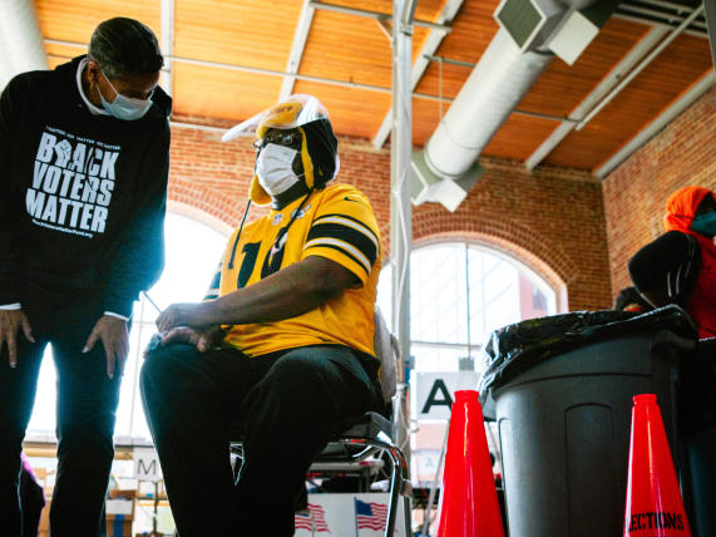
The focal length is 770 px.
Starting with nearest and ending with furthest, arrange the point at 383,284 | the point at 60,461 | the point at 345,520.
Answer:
the point at 60,461 → the point at 345,520 → the point at 383,284

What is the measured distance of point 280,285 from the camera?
1.65 m

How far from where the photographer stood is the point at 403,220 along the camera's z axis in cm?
461

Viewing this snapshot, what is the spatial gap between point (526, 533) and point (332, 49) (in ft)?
22.3

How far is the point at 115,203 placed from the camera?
7.22 ft

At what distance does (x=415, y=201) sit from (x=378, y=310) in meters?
6.80

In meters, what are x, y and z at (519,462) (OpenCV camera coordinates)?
(0.42, 0.50, 1.96)

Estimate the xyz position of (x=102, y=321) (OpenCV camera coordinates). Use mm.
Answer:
(-655, 139, 2062)

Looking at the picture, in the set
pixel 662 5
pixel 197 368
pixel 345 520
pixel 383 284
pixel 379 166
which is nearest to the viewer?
pixel 197 368

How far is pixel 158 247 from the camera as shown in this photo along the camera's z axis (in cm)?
225

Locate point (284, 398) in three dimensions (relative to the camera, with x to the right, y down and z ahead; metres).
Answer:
(-0.14, 0.25, 1.48)

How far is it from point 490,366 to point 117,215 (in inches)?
43.7

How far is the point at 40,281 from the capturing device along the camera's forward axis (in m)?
2.05

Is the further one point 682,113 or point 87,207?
point 682,113

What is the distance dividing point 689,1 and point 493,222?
358cm

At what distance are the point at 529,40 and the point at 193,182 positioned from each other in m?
4.45

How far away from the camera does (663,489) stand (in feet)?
4.93

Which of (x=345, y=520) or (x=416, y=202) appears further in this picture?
(x=416, y=202)

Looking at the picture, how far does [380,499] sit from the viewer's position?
192 inches

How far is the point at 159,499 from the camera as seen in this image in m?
7.35

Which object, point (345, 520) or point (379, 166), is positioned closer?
point (345, 520)

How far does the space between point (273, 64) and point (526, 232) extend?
3.72 metres

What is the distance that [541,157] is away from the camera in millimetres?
9692
